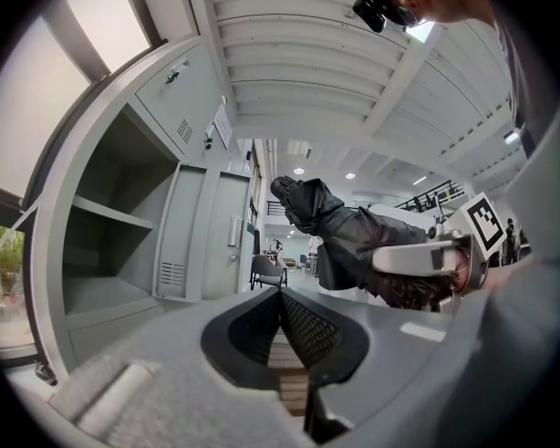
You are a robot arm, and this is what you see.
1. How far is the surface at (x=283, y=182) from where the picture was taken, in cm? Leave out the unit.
22.8
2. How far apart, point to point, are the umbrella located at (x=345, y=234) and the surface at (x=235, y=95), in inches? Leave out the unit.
83.2
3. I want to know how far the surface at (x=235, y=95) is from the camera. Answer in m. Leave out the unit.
1.311
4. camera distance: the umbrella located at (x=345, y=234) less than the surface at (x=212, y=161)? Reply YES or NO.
YES
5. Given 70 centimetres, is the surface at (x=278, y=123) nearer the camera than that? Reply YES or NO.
NO
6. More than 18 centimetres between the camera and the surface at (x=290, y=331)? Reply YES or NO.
NO
